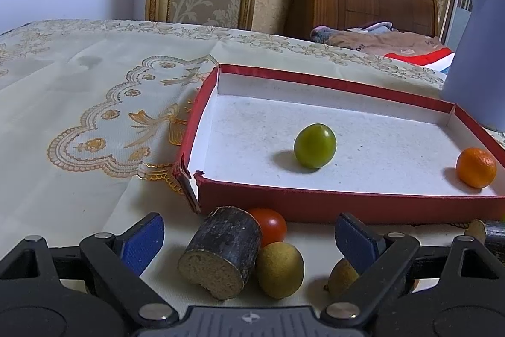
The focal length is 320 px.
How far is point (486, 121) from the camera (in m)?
0.42
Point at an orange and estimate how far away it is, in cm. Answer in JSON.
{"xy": [477, 167], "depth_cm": 24.6}
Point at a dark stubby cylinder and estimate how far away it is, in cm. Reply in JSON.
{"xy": [218, 260], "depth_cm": 13.5}
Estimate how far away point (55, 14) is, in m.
0.72
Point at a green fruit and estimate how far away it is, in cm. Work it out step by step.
Position in the image: (316, 142)
Opposite edges: (299, 162), (331, 130)
Apparent size = sqrt((331 - 299)^2 + (162 - 130)^2) = 45 px
True size: about 3.5 cm
Distance = focal length * true size / apparent size = 320 * 3.5 / 45 = 24.9 cm
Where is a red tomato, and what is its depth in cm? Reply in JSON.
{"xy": [273, 225], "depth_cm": 16.9}
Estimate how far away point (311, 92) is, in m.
0.35
